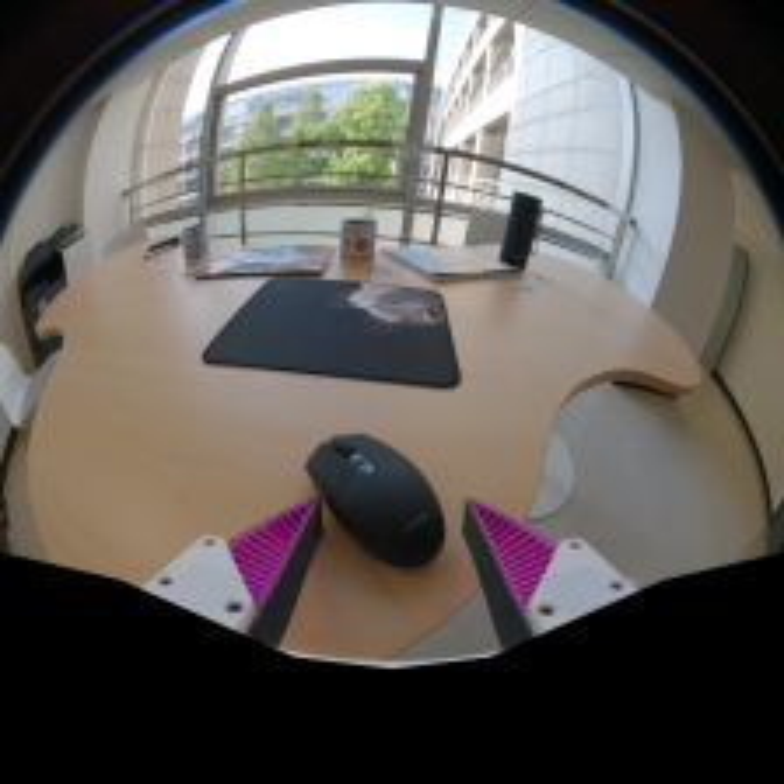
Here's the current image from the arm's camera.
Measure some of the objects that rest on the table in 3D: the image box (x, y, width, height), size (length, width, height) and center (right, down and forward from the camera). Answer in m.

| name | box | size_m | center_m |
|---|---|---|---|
| black computer mouse | [304, 434, 140, 133] | [0.104, 0.055, 0.041] | [-0.011, 0.070, 0.190] |

